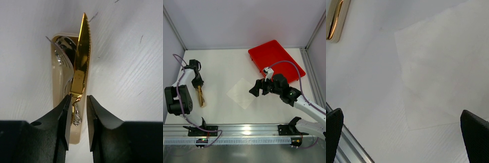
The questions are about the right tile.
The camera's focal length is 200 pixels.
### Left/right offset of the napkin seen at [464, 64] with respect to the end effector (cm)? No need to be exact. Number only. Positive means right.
10

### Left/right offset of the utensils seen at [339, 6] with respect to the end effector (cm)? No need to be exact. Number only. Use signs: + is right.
-16

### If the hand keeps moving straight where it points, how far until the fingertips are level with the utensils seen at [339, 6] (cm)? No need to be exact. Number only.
38

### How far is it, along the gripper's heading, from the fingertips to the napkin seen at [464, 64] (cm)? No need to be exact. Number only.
15

